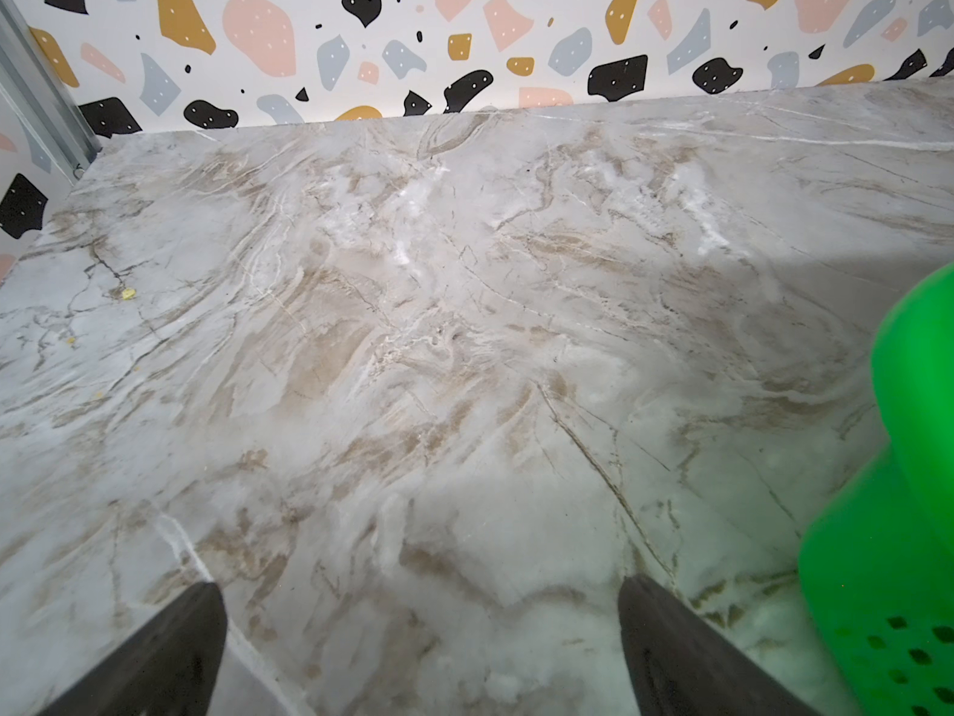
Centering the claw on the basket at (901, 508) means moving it 0.117 m to the right and 0.015 m up.
